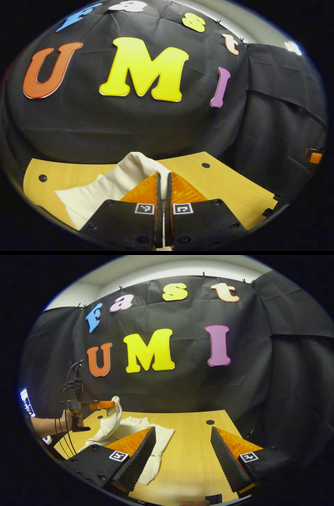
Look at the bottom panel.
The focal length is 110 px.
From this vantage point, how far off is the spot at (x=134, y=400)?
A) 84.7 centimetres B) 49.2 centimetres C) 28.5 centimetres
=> A)
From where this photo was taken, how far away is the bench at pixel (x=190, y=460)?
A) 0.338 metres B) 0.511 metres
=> A)
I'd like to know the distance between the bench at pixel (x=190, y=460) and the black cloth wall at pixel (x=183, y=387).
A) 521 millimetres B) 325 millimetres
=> A)
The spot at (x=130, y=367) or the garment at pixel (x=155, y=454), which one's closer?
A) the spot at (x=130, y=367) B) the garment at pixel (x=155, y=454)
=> B)
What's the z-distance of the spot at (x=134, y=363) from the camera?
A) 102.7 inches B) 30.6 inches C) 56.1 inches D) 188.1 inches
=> B)
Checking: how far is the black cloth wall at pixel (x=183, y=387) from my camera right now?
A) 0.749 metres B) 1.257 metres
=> A)
